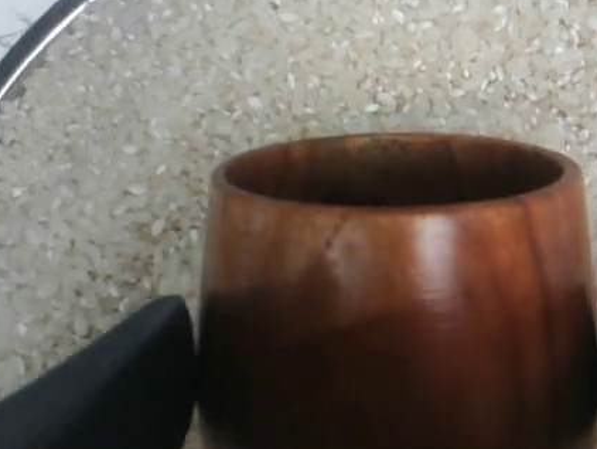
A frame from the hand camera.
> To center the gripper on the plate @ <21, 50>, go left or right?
left
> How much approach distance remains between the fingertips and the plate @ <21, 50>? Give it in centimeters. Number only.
10.4
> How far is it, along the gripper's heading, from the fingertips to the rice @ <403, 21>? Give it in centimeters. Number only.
7.6
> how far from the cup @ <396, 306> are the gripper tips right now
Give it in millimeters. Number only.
34
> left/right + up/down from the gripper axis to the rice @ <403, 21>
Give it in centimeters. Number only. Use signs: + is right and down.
0.3, -5.3
